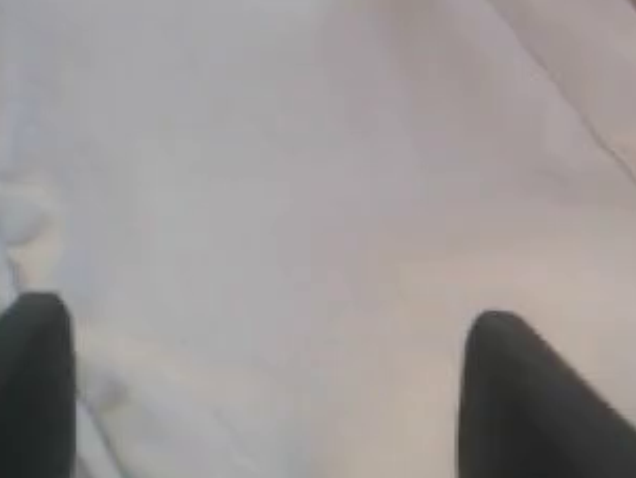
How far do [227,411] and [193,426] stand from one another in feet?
0.038

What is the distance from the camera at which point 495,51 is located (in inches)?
15.10

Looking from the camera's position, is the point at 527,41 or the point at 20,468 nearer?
the point at 20,468

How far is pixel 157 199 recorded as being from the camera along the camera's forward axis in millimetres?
311

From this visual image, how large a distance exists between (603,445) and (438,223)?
26.9 centimetres

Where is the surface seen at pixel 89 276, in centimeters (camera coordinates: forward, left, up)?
(29.5, 6.4, -1.0)

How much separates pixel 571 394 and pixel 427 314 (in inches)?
9.38

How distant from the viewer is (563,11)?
0.381m

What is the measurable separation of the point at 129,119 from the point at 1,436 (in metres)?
0.222

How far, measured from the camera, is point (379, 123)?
1.198 feet

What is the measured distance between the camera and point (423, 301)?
0.342m

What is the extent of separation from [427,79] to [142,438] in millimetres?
166

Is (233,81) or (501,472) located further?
(233,81)

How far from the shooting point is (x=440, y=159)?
14.58 inches

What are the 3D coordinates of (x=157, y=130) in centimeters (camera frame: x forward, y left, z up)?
(31.2, 4.9, 3.3)

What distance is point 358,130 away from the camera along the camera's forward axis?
1.182 feet

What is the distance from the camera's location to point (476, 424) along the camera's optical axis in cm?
11.6

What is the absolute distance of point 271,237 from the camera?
332mm

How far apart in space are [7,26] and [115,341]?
0.092 m

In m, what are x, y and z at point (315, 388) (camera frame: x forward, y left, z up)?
(0.318, 0.001, -0.044)

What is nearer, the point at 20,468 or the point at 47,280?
the point at 20,468
